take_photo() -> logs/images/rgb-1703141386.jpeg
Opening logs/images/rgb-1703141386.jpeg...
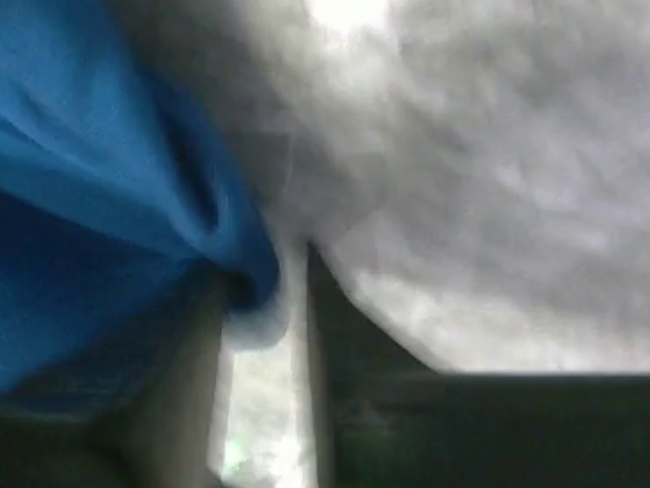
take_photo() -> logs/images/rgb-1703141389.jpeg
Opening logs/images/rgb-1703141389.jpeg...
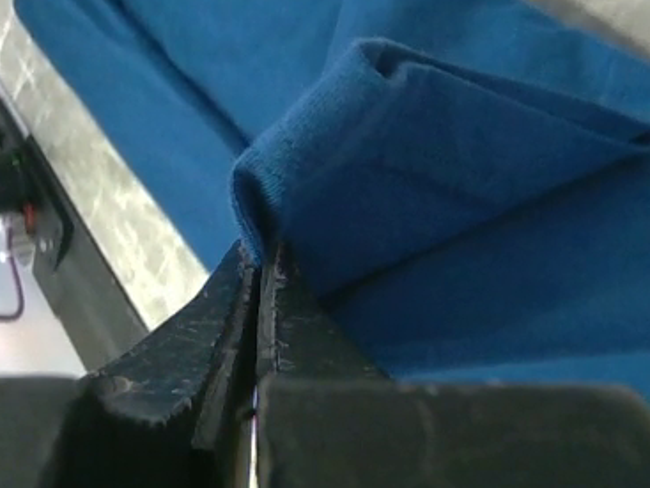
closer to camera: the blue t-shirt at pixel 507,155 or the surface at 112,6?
Comparing the blue t-shirt at pixel 507,155 and the surface at 112,6, the smaller distance from the camera belongs to the blue t-shirt at pixel 507,155.

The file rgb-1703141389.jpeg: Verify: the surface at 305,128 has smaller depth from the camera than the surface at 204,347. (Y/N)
N

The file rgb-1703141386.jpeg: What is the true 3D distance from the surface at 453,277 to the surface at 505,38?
The surface at 453,277 and the surface at 505,38 sit about 2.5 inches from each other.

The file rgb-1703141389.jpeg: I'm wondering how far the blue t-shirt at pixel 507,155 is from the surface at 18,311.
The distance from the surface at 18,311 to the blue t-shirt at pixel 507,155 is 27.4 inches.

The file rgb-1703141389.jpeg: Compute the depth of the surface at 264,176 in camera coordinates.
Relative to the camera, the surface at 264,176 sits at a depth of 5.3 inches.

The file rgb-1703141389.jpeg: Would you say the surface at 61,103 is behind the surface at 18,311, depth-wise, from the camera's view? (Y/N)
N

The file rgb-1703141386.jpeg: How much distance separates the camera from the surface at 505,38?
The surface at 505,38 has a depth from the camera of 3.7 inches.

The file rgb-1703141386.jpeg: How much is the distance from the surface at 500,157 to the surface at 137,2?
Taking depth into account, the surface at 500,157 and the surface at 137,2 are 2.5 inches apart.

